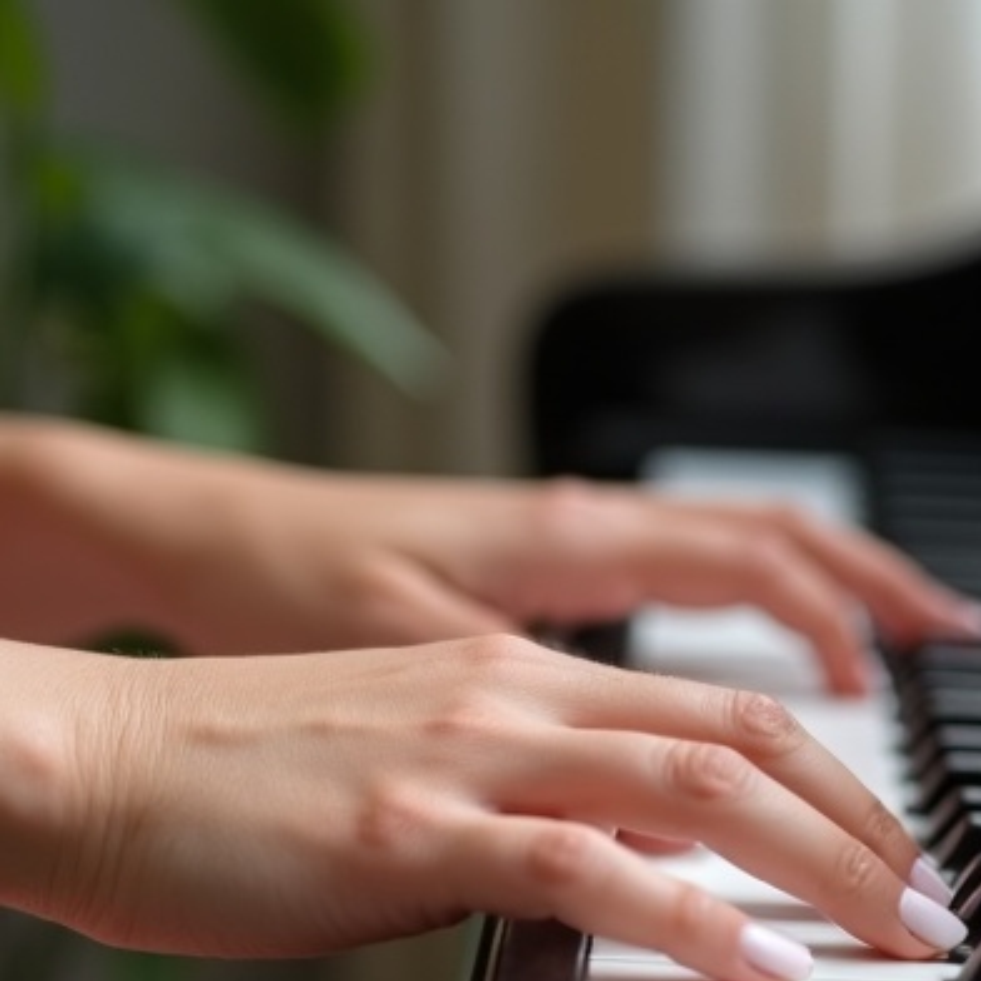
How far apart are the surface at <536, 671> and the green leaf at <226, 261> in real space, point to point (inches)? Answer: 27.1in.
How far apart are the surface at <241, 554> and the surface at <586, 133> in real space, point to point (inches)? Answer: 28.7in.
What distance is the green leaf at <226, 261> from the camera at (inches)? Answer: 57.2in.
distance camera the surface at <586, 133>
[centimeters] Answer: 175.4cm.
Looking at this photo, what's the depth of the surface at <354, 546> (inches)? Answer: 41.3in.
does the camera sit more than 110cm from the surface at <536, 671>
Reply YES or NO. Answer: NO.
